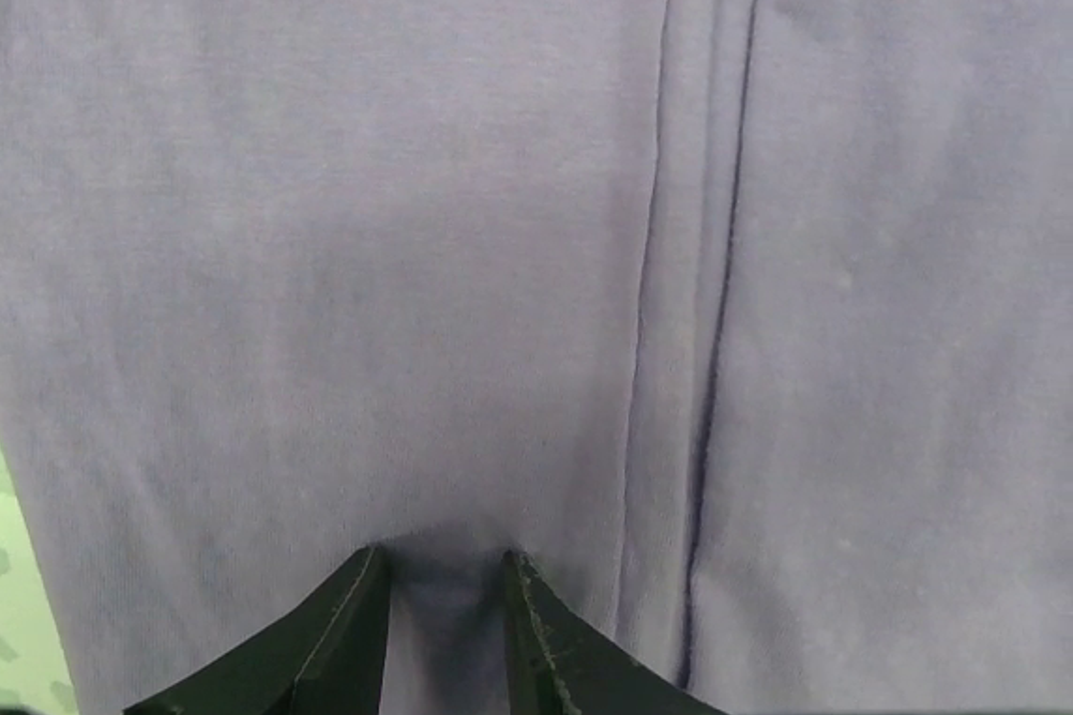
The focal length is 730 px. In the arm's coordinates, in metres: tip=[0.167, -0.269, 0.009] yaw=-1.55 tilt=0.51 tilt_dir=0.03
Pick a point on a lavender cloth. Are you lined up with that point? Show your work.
Lavender cloth: pixel (342, 271)
Going straight down, the gripper lands at: (444, 564)
Offset right in the picture ≈ -0.018 m
Offset up in the picture ≈ 0.058 m
Picture right, in the arm's axes = (cos(yaw), sin(yaw)) = (cos(-1.55), sin(-1.55)) = (0.021, -1.000)
Picture up, in the arm's axes = (-sin(yaw), cos(yaw)) = (1.000, 0.021)
Move = offset right · picture right + offset up · picture up = -0.018 · (0.021, -1.000) + 0.058 · (1.000, 0.021) = (0.058, 0.019) m
Target = tip + move = (0.167, -0.269) + (0.058, 0.019) = (0.225, -0.250) m
Distance to move = √(0.058² + 0.019²) = 0.061 m
Lined up (within 0.02 m)? 0.061 ≥ 0.02, so no
